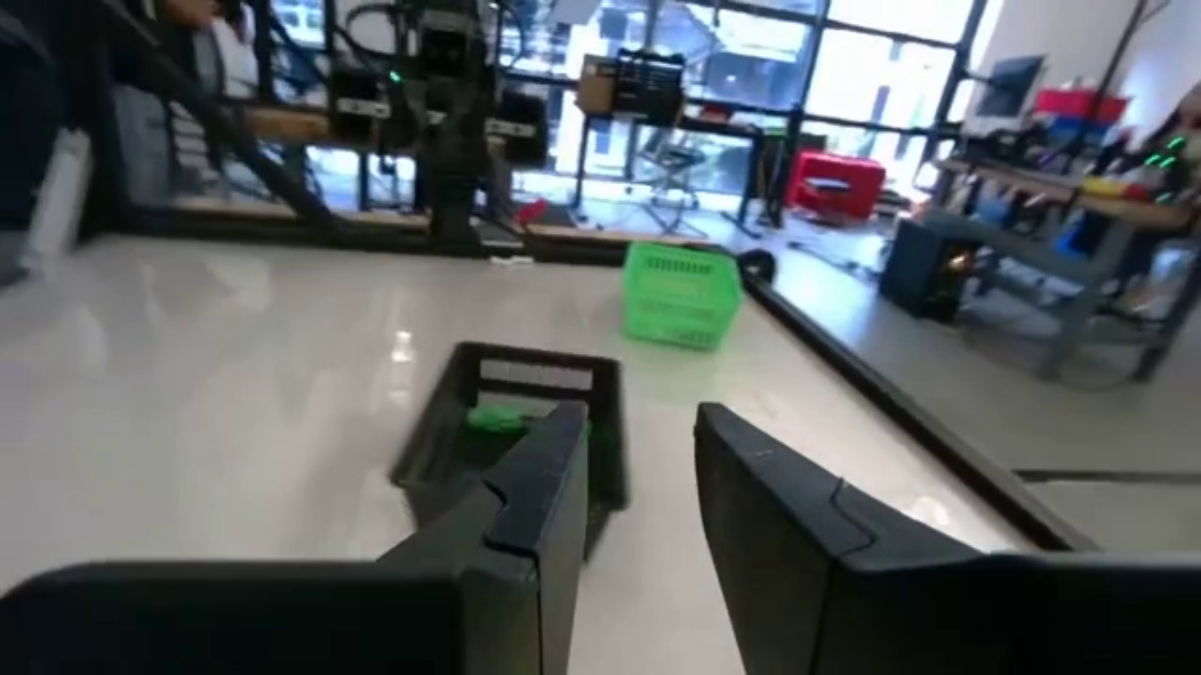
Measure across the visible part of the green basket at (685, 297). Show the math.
Real span ≈ 10.3 cm
Edge pixels: (625, 288), (738, 305)
Span in pixels = √((738 - 625)² + (305 - 288)²) = 114 px
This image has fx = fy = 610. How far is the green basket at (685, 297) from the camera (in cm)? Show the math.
Distance from the camera = focal length · real span / span in pixels = 610 · 10.3 / 114 = 55.1 cm
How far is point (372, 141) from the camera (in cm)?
52.7
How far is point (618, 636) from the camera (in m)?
0.278
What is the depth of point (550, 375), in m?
0.414
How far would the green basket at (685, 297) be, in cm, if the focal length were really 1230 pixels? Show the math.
Distance from the camera = focal length · real span / span in pixels = 1230 · 10.3 / 114 = 111.1 cm
